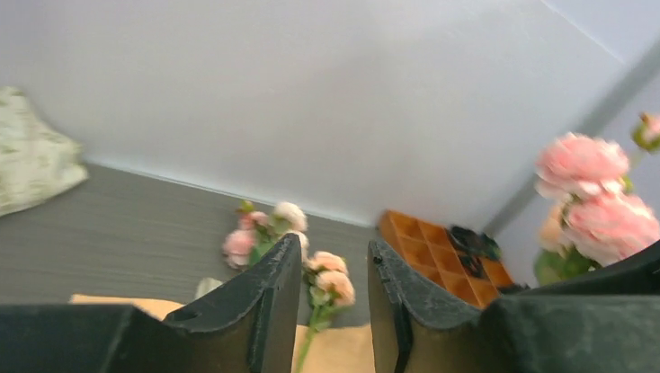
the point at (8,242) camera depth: 513 millimetres
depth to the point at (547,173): 348 millimetres
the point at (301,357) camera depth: 572 millimetres
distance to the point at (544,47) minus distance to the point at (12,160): 229 millimetres
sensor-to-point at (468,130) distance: 849 millimetres
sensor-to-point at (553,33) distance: 748 millimetres
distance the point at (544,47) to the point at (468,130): 214 millimetres
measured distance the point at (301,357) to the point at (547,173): 423 millimetres
